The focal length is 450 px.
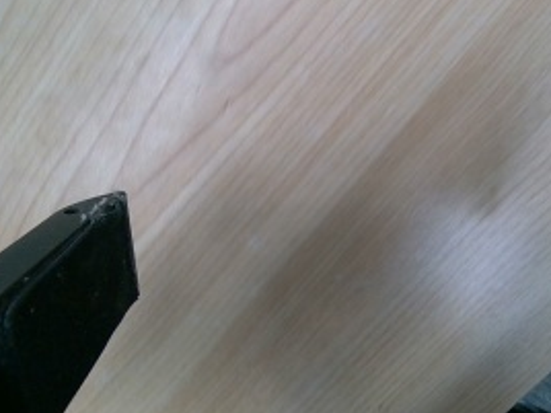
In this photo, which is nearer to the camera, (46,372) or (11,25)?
(46,372)

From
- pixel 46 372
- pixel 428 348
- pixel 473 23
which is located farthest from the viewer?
pixel 428 348

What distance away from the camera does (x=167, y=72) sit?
0.115 m

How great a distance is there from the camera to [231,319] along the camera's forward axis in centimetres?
13.2

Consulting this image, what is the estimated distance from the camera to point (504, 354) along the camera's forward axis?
4.98 inches

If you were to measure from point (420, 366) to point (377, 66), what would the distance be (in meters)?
0.087

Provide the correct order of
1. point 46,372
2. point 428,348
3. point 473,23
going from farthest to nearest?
point 428,348 > point 473,23 > point 46,372

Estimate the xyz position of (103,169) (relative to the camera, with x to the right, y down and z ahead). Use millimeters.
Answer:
(-46, -10, 124)

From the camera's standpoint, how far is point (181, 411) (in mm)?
143

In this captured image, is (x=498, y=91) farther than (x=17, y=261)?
Yes

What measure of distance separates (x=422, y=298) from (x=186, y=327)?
2.73 inches

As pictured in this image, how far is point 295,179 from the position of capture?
11.8 centimetres

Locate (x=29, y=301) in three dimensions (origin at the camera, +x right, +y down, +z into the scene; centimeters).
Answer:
(-3.3, 1.3, 6.3)

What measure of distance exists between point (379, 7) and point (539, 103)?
0.047m

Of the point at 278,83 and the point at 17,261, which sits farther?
the point at 278,83

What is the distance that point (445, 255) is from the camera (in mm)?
120

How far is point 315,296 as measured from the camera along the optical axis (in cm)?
12.7

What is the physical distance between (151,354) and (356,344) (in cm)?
6.2

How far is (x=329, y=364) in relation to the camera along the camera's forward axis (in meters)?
0.133

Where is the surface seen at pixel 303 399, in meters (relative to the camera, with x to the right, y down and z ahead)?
(0.009, 0.060, 0.137)

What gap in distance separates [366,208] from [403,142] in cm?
2.0

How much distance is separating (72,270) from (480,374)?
0.381ft

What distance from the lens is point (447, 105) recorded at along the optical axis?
0.109 metres
